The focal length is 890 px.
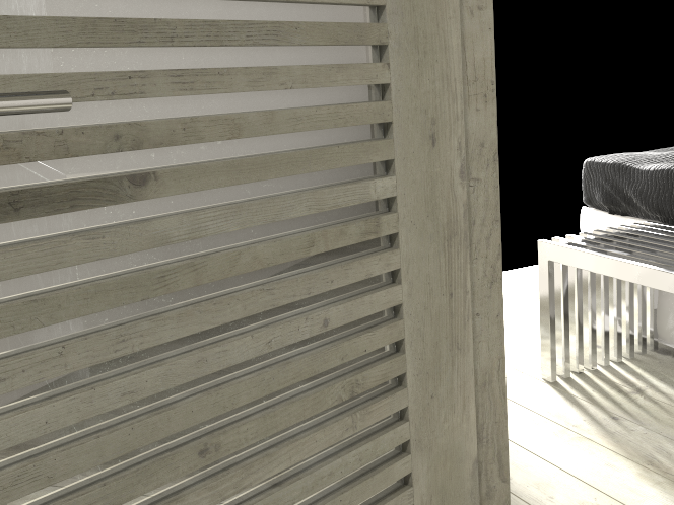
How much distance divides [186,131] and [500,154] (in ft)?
13.0

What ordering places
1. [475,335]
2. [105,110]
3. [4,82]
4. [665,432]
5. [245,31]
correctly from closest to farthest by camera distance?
1. [4,82]
2. [105,110]
3. [245,31]
4. [475,335]
5. [665,432]

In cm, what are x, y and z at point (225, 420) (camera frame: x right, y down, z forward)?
(-16, 25, 139)

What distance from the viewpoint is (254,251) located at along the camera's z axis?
4.49 feet

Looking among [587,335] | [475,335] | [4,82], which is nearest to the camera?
[4,82]

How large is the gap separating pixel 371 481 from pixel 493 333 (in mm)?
413

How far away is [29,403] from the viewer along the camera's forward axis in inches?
46.5

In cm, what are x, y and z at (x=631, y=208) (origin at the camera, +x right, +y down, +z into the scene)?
(127, -19, 370)

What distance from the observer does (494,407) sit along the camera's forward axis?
186 centimetres

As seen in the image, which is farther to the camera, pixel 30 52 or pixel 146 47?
pixel 146 47

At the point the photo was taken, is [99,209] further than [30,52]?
Yes

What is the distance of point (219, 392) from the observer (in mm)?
1353

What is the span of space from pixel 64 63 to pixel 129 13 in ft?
0.36

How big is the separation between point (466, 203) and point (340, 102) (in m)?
0.37

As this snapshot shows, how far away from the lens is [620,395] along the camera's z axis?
10.4 ft

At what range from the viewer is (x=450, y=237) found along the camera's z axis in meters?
1.70

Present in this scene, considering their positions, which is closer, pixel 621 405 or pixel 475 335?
pixel 475 335

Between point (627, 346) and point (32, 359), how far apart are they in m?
2.86

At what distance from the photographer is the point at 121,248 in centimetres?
122

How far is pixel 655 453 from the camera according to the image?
2.70 metres

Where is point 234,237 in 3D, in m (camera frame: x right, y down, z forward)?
(-0.15, -0.02, 1.37)

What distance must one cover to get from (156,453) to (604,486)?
1.65 m

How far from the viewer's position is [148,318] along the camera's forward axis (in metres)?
1.27
